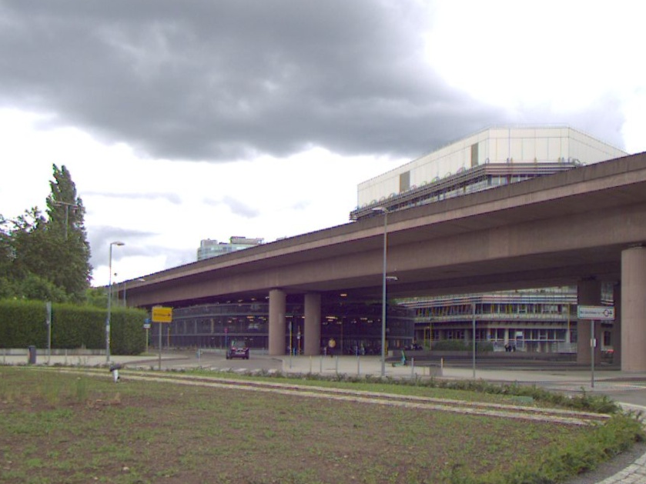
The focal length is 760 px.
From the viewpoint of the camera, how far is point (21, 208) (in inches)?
2532

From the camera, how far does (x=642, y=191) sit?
4762cm

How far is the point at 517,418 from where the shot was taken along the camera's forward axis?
1132cm

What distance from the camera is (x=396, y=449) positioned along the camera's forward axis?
312 inches

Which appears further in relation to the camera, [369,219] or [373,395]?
[369,219]

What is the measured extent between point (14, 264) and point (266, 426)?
58.9 metres

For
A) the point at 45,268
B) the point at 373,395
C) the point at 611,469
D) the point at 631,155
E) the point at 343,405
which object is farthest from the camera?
the point at 45,268

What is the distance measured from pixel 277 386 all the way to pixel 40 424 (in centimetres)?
742

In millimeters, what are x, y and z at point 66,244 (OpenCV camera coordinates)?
(-23329, 225, 67734)

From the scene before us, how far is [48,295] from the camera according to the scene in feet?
200

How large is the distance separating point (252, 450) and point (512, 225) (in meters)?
51.0

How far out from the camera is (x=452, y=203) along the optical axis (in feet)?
184

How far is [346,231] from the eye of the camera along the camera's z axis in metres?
68.3

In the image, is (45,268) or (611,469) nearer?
(611,469)

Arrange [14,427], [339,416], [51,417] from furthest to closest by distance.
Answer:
[339,416] → [51,417] → [14,427]

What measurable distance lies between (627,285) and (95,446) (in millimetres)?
45623

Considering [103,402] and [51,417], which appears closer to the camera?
[51,417]

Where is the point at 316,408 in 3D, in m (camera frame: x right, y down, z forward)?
(-0.11, 2.39, 11.12)

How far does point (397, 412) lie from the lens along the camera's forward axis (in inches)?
445

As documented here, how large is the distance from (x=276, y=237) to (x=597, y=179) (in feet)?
132

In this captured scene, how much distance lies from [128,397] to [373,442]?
15.5 ft

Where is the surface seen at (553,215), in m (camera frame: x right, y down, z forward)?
(15.67, -1.64, 53.31)

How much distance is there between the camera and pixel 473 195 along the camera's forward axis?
54.3 metres
